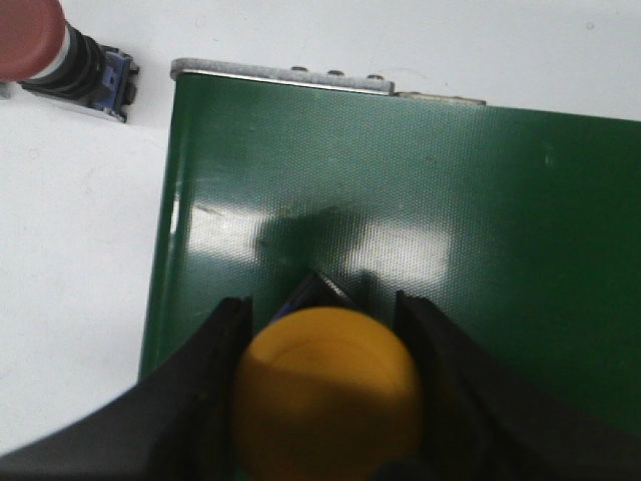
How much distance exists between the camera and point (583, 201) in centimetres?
17.2

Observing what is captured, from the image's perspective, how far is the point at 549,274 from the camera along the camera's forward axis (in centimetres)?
17.1

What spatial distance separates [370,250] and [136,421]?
0.368ft

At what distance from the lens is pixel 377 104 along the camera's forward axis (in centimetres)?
17.3

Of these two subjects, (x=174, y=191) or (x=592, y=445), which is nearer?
(x=592, y=445)

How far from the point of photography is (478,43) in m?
0.244

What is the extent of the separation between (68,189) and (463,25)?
21.0 cm

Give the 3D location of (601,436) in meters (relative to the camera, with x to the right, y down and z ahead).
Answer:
(0.038, 0.030, 0.067)

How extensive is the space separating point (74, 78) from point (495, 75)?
0.191m

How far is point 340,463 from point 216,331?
0.036 meters

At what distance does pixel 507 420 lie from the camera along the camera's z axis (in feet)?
0.234

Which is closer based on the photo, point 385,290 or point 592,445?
point 592,445

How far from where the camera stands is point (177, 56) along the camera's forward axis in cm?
24.5

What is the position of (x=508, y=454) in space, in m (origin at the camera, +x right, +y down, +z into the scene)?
(0.026, 0.033, 0.069)

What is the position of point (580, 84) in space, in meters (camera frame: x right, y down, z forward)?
(0.127, -0.065, 0.243)

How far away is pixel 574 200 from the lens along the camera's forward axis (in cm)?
17.2

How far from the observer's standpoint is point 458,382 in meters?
0.086

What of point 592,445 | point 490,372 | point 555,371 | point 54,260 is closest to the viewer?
point 592,445

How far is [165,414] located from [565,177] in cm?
15.3

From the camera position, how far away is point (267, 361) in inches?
4.06

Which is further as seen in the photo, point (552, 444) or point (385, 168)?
point (385, 168)

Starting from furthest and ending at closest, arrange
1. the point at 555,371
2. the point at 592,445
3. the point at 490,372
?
the point at 555,371 → the point at 490,372 → the point at 592,445
